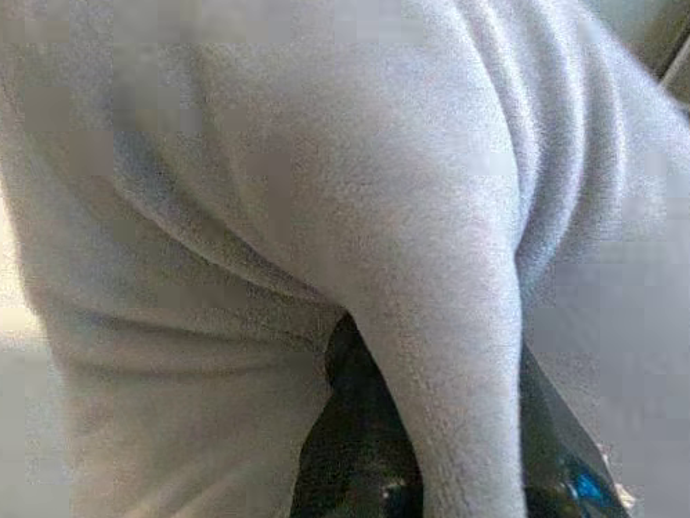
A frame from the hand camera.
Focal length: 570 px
What distance separates the surface at (93, 380) from the camera?
[A] 48mm
[B] 77mm
[C] 123mm
[C]
Between the surface at (73, 189) and the surface at (315, 466), which is further from where the shot was taken?
[A] the surface at (315, 466)
[B] the surface at (73, 189)
[B]
The surface at (300, 176) and the surface at (140, 375): which is further from the camera?
[A] the surface at (140, 375)
[B] the surface at (300, 176)
[A]
What's the spatial distance between the surface at (315, 466) and the surface at (300, 176)?
[A] 32mm
[B] 16mm
[A]
Is it the case that the surface at (376, 25) is closer to the camera than the surface at (603, 43)?
[A] No
[B] Yes
[B]
Between the surface at (140, 375) and the surface at (603, 43), how far is it?
[A] 58mm
[B] 111mm
[B]
